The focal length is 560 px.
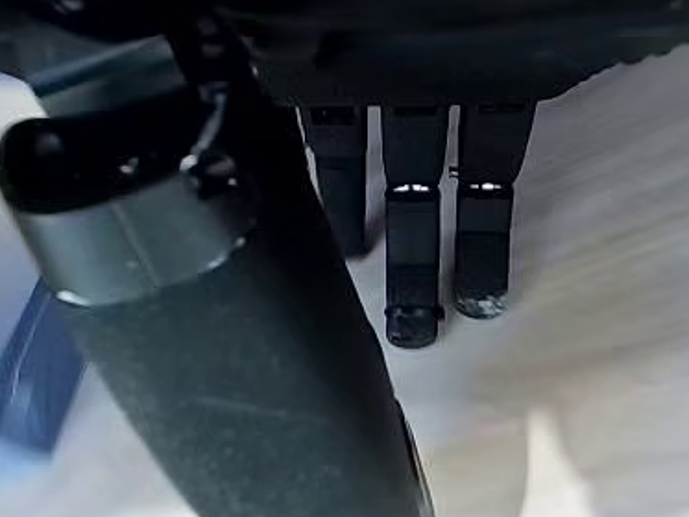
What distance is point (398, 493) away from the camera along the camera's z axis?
85 mm

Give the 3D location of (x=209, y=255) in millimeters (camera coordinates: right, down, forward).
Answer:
(-13, 0, 54)

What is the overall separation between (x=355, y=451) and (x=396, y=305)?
96 mm

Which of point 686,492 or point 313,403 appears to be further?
point 686,492

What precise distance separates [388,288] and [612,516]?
82mm

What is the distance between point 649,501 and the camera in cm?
12.1

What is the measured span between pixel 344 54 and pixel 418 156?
0.097 meters

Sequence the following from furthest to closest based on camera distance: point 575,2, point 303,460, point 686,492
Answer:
1. point 686,492
2. point 303,460
3. point 575,2

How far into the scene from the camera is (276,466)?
7.1 centimetres

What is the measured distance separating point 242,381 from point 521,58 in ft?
0.153

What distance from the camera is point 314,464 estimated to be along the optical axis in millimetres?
73

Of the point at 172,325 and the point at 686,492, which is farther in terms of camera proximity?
the point at 686,492

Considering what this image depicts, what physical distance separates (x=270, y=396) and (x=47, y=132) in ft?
0.121

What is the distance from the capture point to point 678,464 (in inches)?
4.75

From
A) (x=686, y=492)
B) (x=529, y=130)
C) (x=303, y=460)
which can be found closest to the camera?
(x=303, y=460)

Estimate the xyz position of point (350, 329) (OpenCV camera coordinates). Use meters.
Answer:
(0.001, 0.009, 0.069)

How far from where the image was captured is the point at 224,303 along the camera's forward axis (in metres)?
0.057

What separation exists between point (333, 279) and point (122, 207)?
25mm

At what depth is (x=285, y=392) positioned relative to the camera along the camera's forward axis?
0.064 meters

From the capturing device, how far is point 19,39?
57mm

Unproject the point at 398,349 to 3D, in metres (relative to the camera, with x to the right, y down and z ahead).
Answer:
(0.017, 0.030, 0.181)

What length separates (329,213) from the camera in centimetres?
18.3

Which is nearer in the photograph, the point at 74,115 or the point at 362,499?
the point at 74,115
